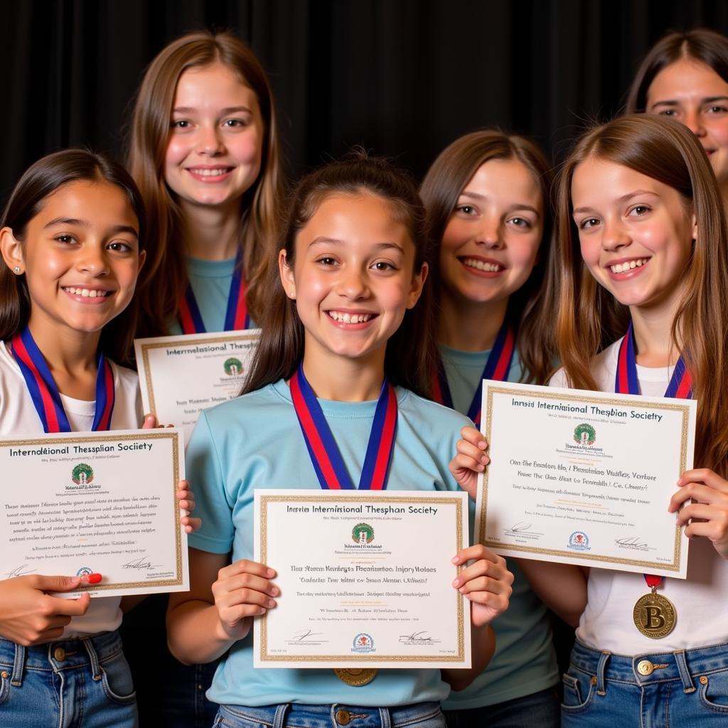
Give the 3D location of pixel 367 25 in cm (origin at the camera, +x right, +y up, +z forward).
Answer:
(1, 133, 377)

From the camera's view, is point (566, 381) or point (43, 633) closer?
point (43, 633)

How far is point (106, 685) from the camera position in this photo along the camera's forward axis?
2.45 m

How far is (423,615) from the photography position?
2184 mm

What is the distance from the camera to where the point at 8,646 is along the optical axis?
238cm

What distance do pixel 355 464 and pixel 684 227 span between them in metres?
1.11

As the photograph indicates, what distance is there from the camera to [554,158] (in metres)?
3.67

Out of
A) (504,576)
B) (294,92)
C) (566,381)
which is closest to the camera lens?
(504,576)

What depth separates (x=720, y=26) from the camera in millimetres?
4008

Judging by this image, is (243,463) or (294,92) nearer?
(243,463)

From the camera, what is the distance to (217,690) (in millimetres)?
2307

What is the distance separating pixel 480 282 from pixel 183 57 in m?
1.24

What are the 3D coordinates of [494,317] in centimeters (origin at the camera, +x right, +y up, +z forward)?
(43, 15, 319)

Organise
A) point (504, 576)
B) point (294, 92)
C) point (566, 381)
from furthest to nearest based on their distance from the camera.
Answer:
point (294, 92) → point (566, 381) → point (504, 576)

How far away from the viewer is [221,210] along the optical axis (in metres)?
3.30

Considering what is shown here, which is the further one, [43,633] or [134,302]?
[134,302]

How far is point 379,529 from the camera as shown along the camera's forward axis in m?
2.18

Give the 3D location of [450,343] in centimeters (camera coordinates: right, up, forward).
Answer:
(28, 7, 314)

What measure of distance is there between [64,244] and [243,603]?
1142 millimetres

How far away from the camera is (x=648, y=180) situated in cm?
260

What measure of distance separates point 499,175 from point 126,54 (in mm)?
1526

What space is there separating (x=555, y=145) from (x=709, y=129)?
0.56 m

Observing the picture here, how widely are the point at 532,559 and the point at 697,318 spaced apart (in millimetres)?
777
